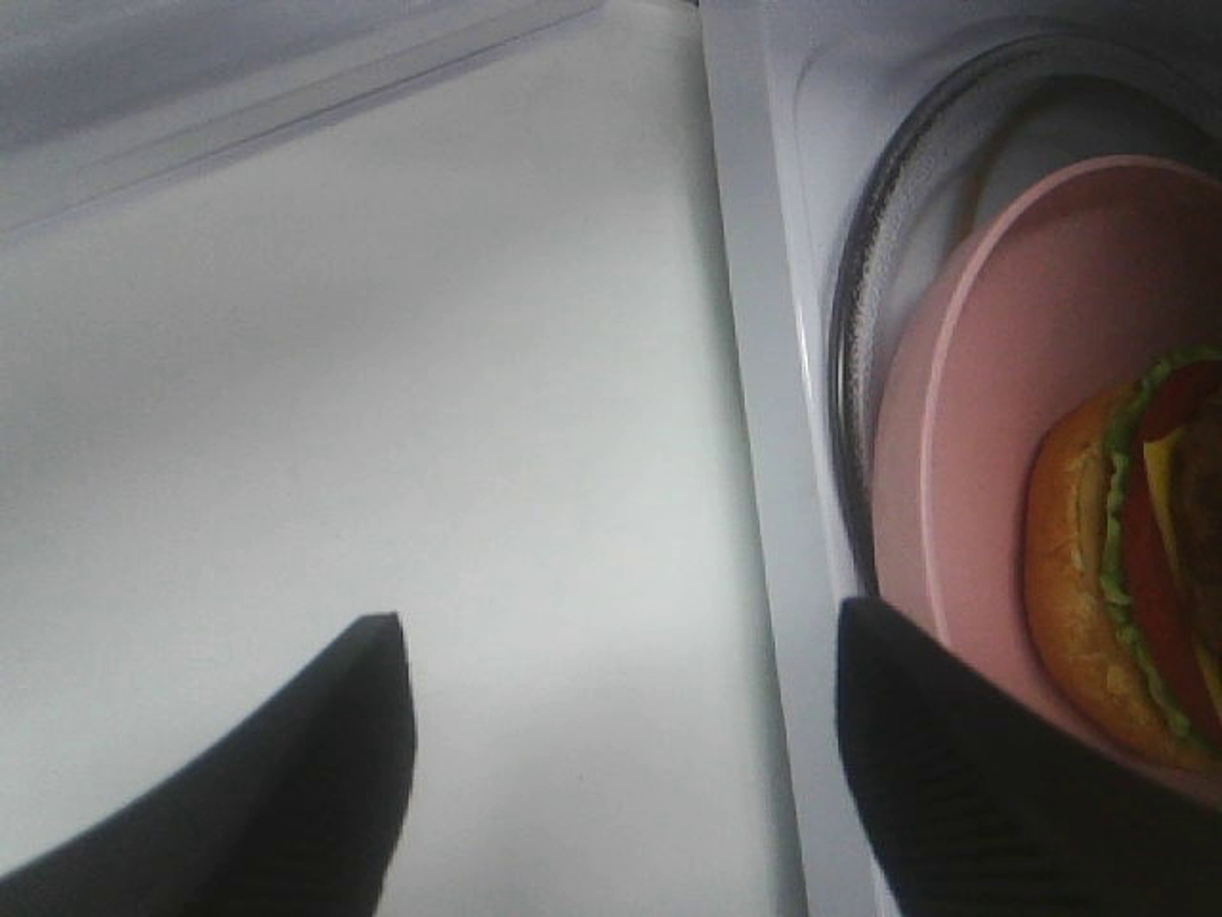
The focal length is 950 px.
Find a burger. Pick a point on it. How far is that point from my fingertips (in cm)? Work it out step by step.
Where the fingertips would meet: pixel (614, 671), depth: about 12.0 cm
Burger: pixel (1121, 539), depth: about 25.0 cm
Forward = object depth - fingertip depth = 25.0 - 12.0 = 13.0 cm
Right of the fingertips: about 13.2 cm
Down from the fingertips: about -0.1 cm
Straight-line distance = sqrt(forward^2 + right^2 + down^2) = sqrt(13.0^2 + 13.2^2 + (-0.1)^2) = 18.5 cm
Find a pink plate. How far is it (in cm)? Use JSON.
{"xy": [1093, 277], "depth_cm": 30.4}
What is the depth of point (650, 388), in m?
0.283
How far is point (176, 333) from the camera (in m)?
0.227
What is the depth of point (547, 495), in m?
0.263
